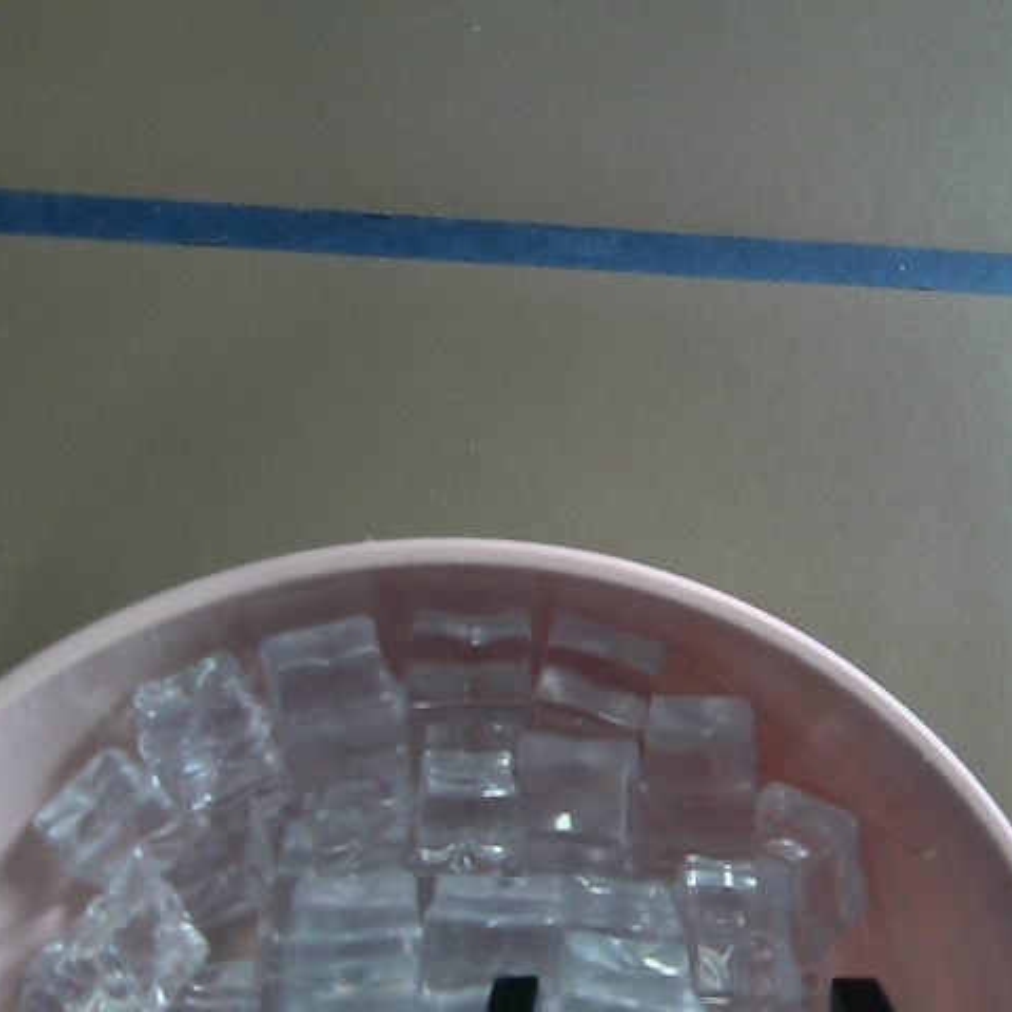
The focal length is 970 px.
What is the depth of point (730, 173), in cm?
23.5
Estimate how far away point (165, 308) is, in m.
0.224
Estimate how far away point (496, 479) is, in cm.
23.2
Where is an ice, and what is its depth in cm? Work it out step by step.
Location: (108, 806)
Edges: (62, 859), (147, 774)
Span in pixels = sqrt((147 - 62)^2 + (859 - 774)^2) = 120 px
Real span: about 2.1 cm
Distance = focal length * real span / span in pixels = 970 * 2.1 / 120 = 17.0 cm
